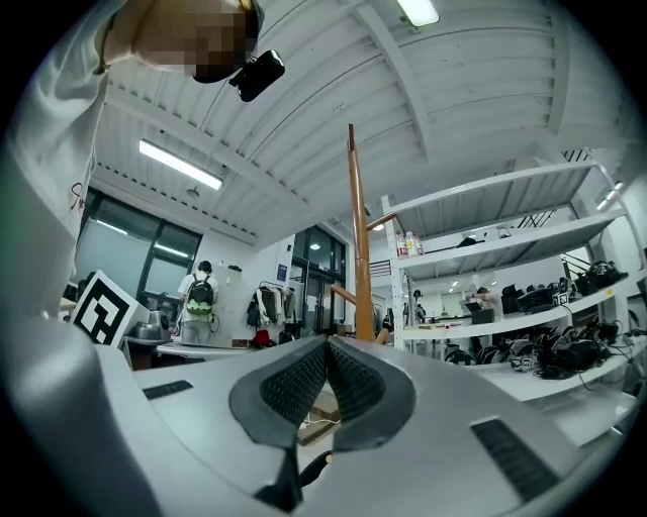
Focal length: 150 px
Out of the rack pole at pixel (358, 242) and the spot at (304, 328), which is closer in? rack pole at pixel (358, 242)
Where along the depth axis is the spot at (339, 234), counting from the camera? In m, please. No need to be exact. 6.88
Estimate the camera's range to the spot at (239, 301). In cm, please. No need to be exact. 305
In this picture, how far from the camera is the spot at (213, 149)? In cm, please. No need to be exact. 133
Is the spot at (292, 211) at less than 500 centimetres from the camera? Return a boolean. true
